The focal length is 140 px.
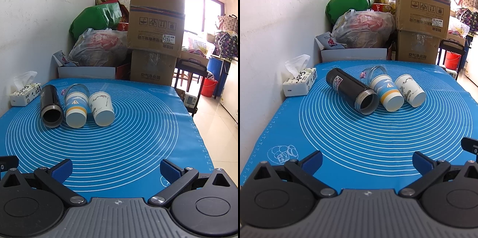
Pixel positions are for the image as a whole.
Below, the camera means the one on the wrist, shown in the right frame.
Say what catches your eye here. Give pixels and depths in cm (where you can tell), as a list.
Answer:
- black flask (352, 89): 31.2 cm
- clear glass (376, 72)
- tissue box (300, 84): 38.8 cm
- blue-and-white paper cup (387, 95): 30.6 cm
- white patterned paper cup (411, 92): 31.8 cm
- blue mat (386, 139): 26.6 cm

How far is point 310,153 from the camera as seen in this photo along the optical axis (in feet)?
0.81

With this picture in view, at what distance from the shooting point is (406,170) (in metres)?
0.21

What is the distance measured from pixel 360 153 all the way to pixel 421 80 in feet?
1.28

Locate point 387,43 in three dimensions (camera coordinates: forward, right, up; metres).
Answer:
(0.697, 0.158, 0.440)

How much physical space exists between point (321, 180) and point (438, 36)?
734 mm

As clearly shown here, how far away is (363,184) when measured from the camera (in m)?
0.20

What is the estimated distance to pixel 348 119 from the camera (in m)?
0.32

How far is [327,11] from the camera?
0.65 metres

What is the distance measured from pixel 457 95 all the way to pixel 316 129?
1.524 ft

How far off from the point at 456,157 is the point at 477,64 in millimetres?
2132

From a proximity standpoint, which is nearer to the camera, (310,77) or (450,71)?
(310,77)

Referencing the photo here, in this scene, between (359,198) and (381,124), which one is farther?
(381,124)

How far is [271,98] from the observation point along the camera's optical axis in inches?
13.89

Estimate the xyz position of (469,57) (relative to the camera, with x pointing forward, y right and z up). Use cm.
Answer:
(151.7, 179.4, 101.9)

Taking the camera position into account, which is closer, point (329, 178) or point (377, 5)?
point (329, 178)

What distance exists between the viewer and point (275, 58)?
13.61 inches

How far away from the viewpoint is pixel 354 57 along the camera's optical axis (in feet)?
2.16
